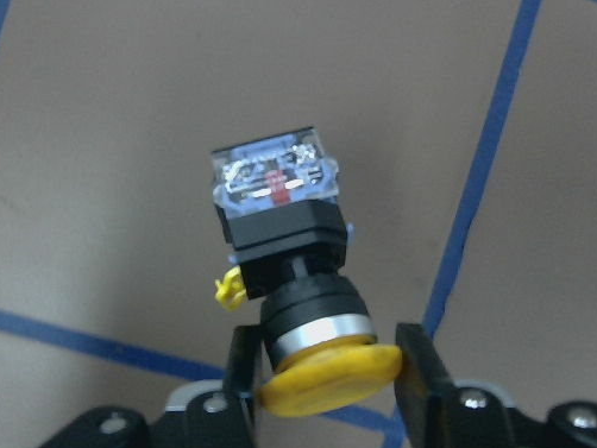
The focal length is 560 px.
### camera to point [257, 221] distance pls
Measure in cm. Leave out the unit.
15.3

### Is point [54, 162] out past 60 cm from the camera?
no

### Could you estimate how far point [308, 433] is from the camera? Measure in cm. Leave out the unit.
28.1

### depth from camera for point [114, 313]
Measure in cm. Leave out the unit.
26.4

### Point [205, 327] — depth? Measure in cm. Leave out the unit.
26.9

